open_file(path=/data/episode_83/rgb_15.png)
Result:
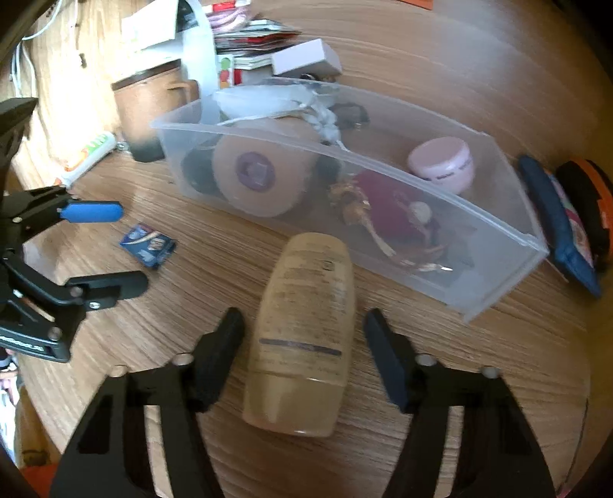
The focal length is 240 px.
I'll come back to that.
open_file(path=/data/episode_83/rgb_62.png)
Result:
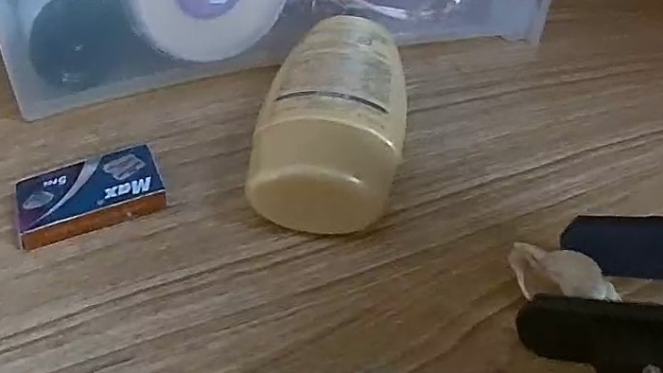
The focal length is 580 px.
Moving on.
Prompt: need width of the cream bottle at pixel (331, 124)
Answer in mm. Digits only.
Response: 46

